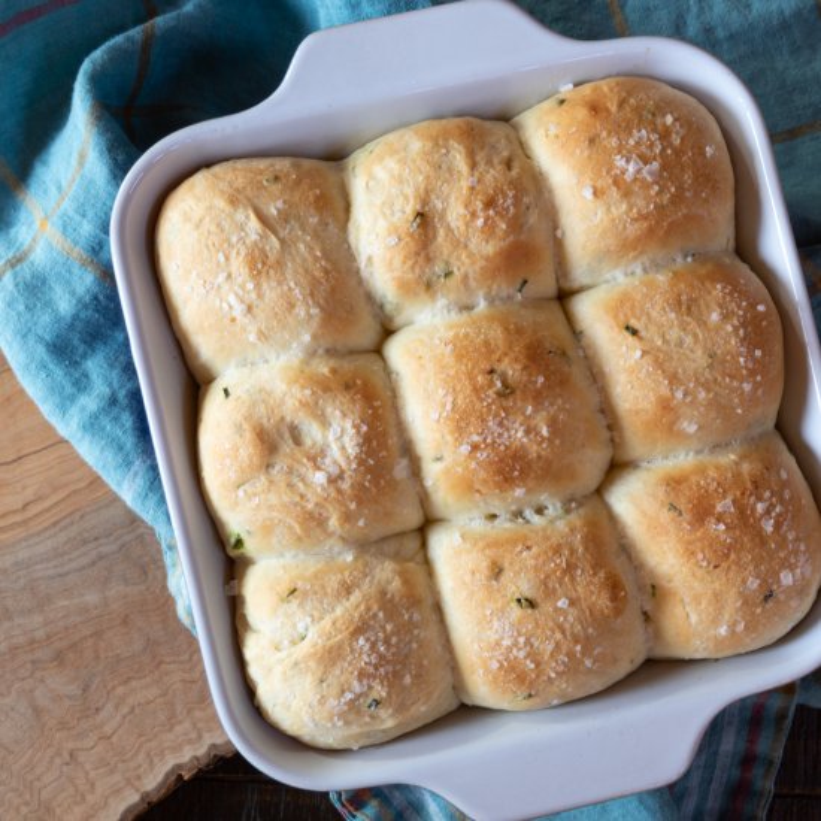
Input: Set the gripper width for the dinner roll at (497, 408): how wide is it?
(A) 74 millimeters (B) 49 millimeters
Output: A
